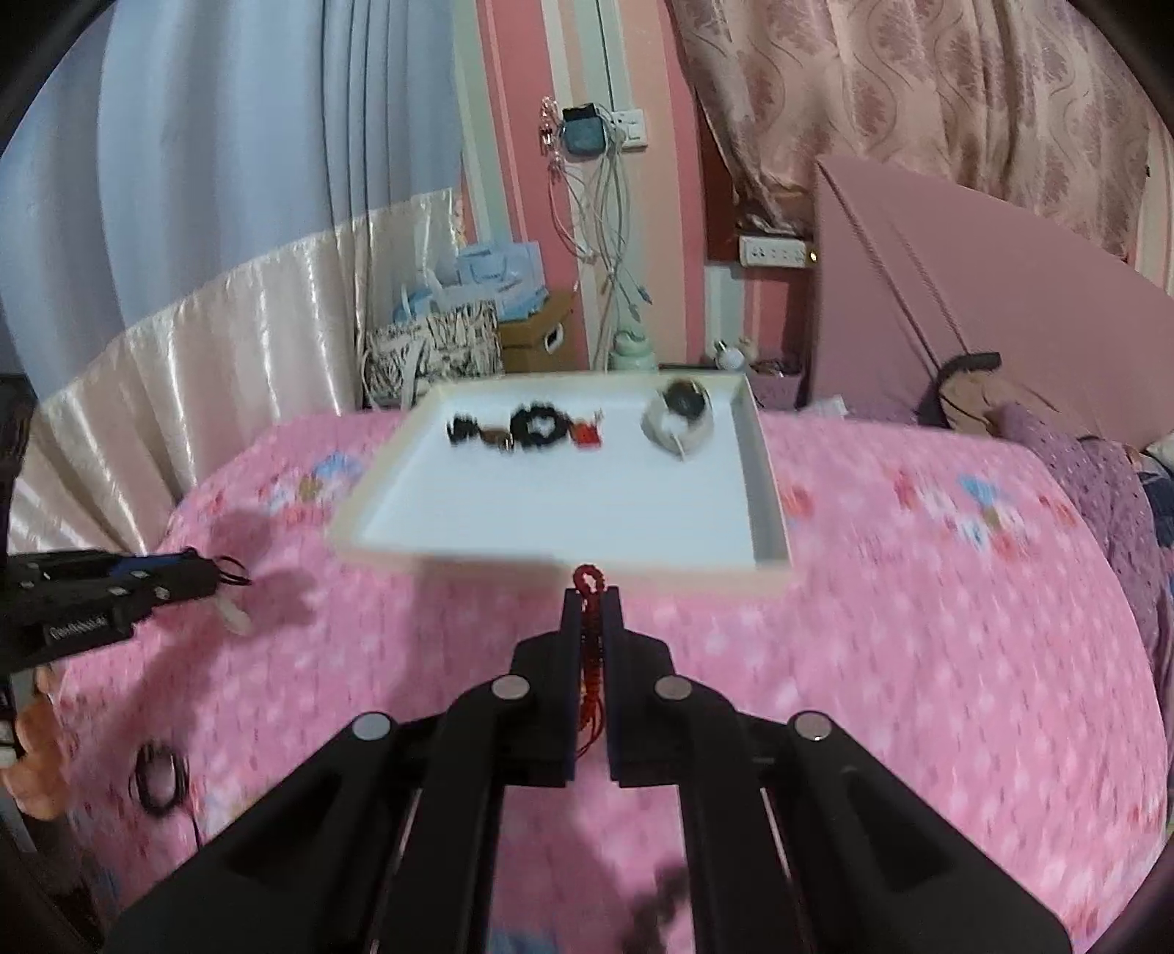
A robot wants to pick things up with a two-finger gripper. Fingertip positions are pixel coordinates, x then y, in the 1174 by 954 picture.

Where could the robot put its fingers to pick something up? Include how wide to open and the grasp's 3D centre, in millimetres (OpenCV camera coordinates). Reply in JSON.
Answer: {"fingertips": [[637, 426], [723, 428]], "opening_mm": 78, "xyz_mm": [82, -48, 397]}

